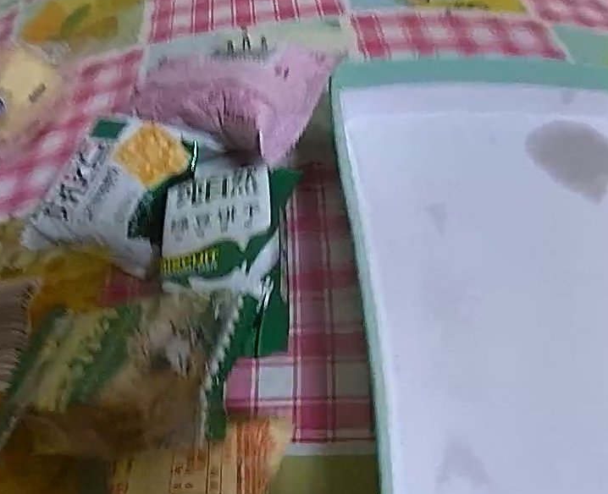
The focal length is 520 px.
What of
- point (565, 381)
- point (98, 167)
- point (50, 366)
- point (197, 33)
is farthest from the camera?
point (197, 33)

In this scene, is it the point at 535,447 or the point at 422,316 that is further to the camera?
the point at 422,316

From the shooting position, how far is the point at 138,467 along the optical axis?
4.72 inches

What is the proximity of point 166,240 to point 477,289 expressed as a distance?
0.113 m

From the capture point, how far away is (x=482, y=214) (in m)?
0.202

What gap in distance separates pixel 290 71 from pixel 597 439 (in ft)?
0.576

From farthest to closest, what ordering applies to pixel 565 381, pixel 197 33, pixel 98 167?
pixel 197 33 → pixel 98 167 → pixel 565 381

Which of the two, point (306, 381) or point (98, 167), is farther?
point (98, 167)

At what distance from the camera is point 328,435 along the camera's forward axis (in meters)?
0.162

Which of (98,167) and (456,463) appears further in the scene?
(98,167)

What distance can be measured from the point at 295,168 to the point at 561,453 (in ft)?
0.497

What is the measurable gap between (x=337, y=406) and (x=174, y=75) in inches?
6.12

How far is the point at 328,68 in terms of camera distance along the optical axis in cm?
21.7

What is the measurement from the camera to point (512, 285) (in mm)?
184

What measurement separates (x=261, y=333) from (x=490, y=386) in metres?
0.079

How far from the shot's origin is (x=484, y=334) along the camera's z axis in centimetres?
17.4

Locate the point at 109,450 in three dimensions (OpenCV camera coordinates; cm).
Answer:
(-5.1, 5.3, 12.3)

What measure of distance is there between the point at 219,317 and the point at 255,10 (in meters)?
0.242

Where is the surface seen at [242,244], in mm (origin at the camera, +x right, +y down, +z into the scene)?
(-20, -1, 176)

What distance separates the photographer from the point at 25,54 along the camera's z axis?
25.4 centimetres

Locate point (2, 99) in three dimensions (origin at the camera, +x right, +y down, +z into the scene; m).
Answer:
(-0.146, -0.087, 0.234)

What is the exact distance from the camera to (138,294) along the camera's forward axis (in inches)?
7.94

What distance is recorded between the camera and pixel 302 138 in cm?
24.0
